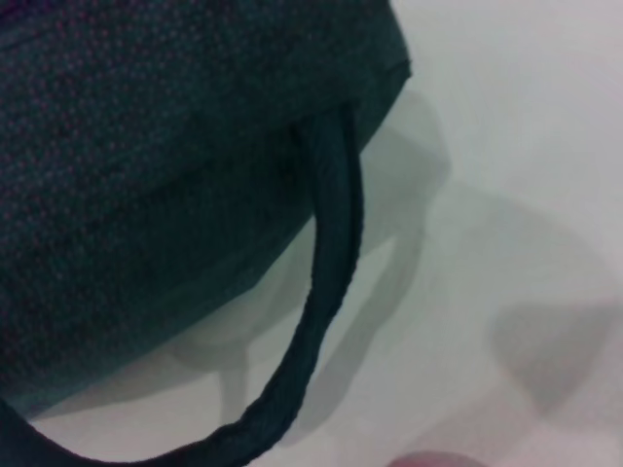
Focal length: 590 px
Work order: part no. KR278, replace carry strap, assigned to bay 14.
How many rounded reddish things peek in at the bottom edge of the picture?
There is one.

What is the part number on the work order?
KR278

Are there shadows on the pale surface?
Yes, there are shadows on it.

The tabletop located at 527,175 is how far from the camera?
The range from the camera to the tabletop located at 527,175 is 30.1 centimeters.

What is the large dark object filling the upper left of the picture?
A dark fabric bag

